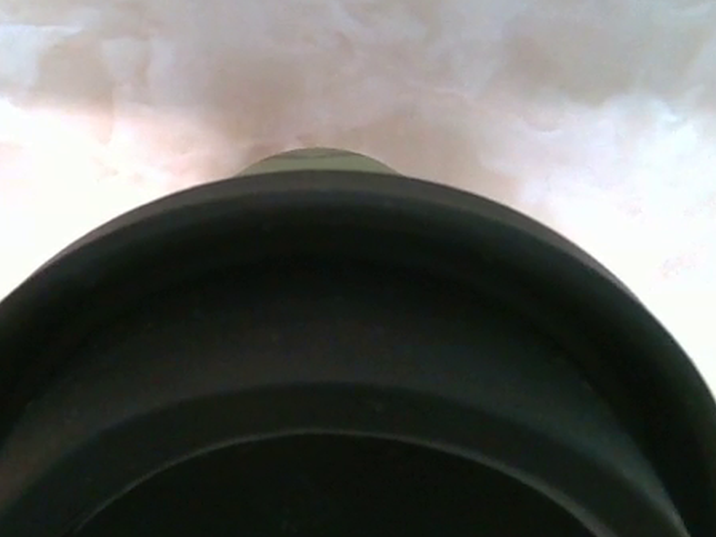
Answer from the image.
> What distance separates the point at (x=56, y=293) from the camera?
Maybe 0.062m.
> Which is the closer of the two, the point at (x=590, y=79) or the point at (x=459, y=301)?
Pretty sure it's the point at (x=459, y=301).
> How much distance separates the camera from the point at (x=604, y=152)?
Approximately 0.165m.
